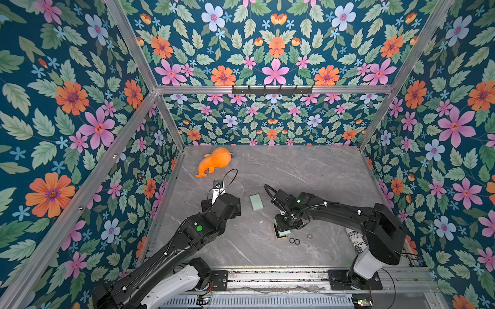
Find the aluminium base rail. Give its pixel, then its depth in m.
(285, 279), 0.766 m
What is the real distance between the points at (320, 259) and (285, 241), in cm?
16.2
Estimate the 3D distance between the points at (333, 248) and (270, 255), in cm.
28.1
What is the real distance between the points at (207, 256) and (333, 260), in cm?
54.4
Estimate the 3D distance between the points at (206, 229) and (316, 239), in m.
0.560
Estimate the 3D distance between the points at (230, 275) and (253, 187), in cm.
42.8
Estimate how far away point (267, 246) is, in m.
0.845
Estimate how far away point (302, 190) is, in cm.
102.7
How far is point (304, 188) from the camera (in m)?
1.037
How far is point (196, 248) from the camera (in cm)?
49.1
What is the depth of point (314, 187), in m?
1.031
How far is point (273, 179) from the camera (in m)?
1.067
